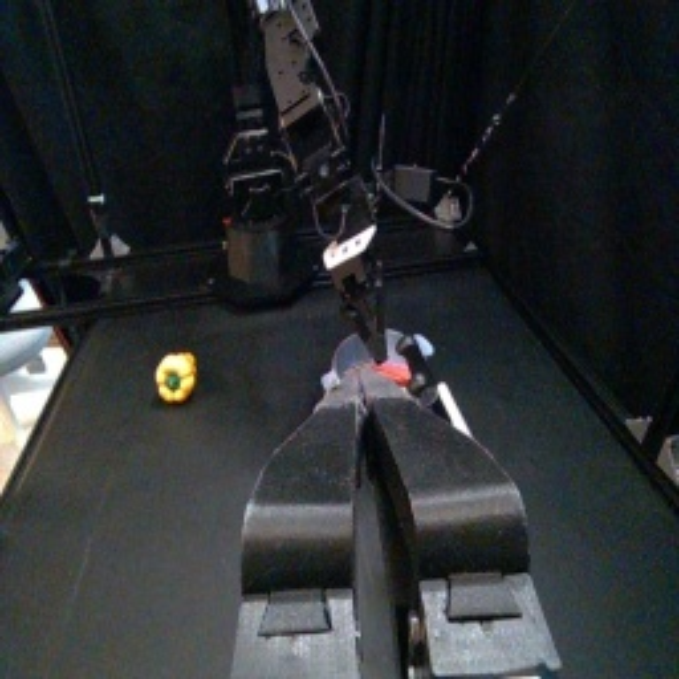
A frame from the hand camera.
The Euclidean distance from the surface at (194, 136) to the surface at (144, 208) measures 0.189 m.
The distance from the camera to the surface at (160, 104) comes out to 0.958 m.
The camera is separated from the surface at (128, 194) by 1.017 m.
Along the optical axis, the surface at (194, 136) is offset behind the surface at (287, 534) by 0.932 m.
